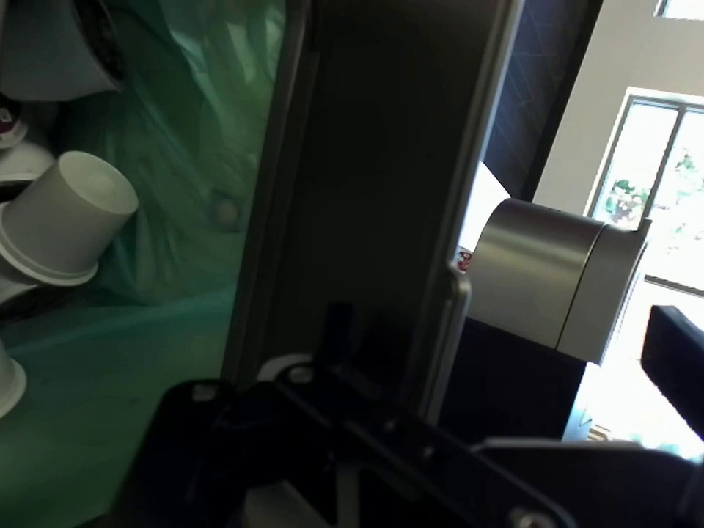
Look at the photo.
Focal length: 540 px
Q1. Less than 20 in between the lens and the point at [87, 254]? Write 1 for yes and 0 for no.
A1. 1

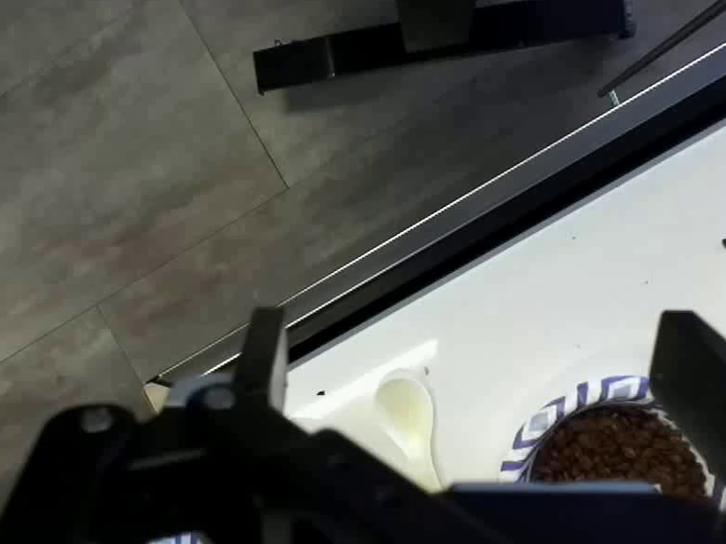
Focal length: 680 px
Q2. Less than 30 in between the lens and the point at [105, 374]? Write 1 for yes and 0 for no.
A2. 0

